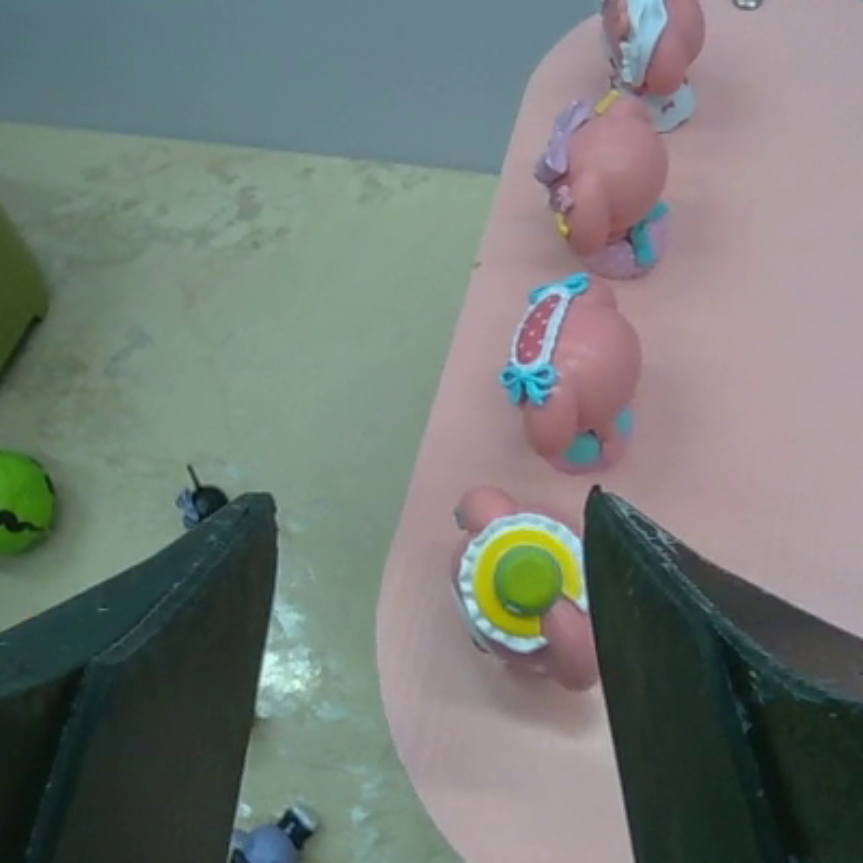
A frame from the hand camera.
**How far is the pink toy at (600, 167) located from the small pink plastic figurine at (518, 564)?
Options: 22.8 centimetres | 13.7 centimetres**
13.7 centimetres

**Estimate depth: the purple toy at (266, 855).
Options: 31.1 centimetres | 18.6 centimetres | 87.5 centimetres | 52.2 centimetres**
52.2 centimetres

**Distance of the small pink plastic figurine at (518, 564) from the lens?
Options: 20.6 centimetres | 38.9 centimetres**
20.6 centimetres

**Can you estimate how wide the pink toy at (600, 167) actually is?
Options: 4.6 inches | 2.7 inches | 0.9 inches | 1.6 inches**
1.6 inches

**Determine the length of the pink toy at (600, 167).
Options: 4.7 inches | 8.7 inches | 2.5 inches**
2.5 inches

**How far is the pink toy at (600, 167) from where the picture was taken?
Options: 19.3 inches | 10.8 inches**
10.8 inches

